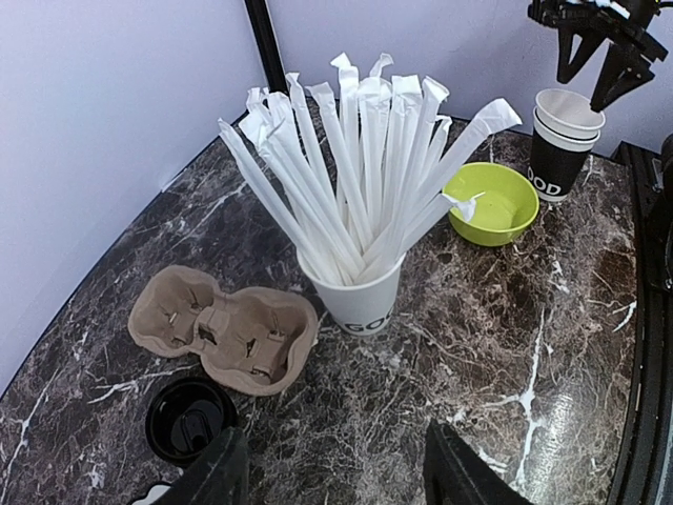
gripper left or right of the black paper cup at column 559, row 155?
left
Would the black lid need to move right or left in this photo to end up aligned with the gripper?
right
As the frame is displayed, does the black paper cup sit down or up from the black lid?
up
